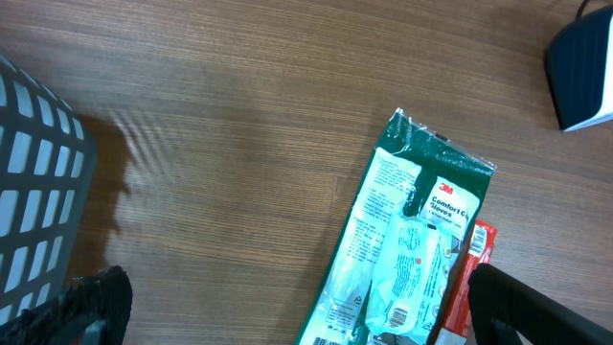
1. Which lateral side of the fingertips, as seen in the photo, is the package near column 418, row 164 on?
right
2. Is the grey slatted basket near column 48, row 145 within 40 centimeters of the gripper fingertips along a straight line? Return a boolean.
true
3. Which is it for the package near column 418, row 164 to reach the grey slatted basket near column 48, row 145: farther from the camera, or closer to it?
closer
